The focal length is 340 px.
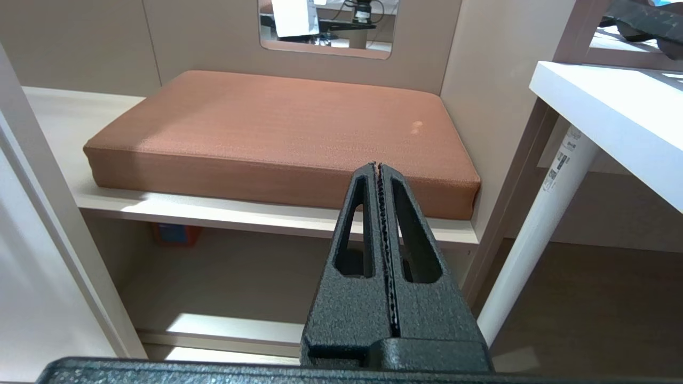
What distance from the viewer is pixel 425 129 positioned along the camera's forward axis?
715 millimetres

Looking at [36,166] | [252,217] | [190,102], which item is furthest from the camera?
[190,102]

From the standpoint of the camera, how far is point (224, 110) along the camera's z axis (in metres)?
0.712

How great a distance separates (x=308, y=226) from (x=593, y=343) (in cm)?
89.7

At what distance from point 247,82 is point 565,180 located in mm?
722

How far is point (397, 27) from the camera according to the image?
858 millimetres

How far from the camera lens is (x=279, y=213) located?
602mm

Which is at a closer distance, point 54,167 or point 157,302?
point 54,167

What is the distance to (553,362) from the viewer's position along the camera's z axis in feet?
2.916

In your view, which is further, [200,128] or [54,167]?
[200,128]

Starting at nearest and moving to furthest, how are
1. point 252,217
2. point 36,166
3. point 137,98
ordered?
point 36,166 → point 252,217 → point 137,98

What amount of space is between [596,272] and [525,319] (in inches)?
13.62

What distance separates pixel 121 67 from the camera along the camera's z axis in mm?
942

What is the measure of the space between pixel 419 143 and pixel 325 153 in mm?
187

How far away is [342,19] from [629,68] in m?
0.636

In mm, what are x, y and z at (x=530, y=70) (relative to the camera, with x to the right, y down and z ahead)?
(253, -166, 460)

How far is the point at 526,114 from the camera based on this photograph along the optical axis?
462 mm

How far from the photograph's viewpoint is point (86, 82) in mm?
971

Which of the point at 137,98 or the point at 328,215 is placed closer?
the point at 328,215

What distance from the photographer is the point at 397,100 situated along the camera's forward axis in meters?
0.856

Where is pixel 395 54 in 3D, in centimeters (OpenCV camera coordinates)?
(13.8, -36.2, 89.8)

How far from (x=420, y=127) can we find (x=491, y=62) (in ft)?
0.596

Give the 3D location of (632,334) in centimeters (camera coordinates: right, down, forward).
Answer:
(81.8, 40.1, 96.2)
